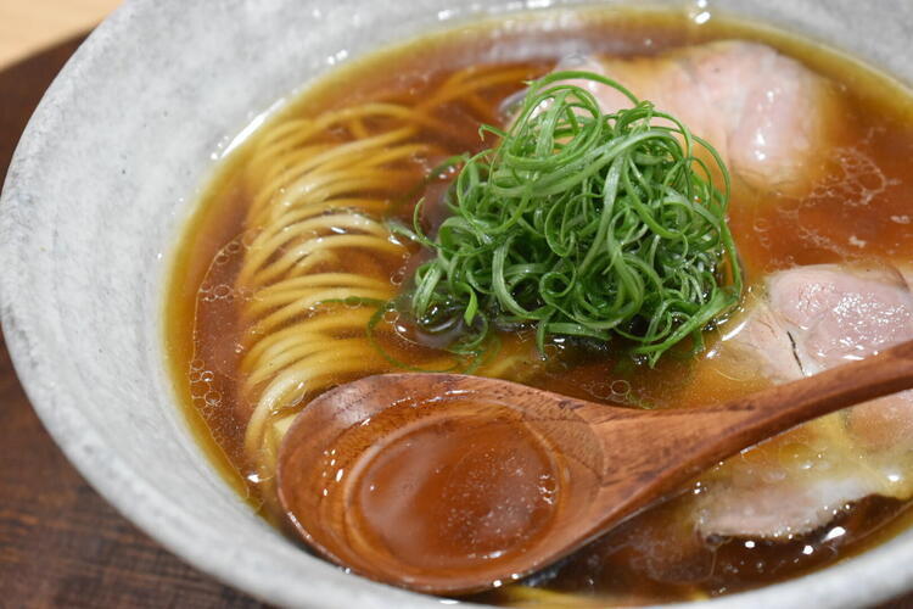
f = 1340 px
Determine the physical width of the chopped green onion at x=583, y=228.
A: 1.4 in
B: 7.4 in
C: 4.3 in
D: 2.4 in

D

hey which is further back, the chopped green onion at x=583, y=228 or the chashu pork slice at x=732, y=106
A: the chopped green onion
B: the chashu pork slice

B

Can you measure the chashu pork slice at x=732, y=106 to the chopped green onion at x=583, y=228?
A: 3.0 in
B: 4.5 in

A

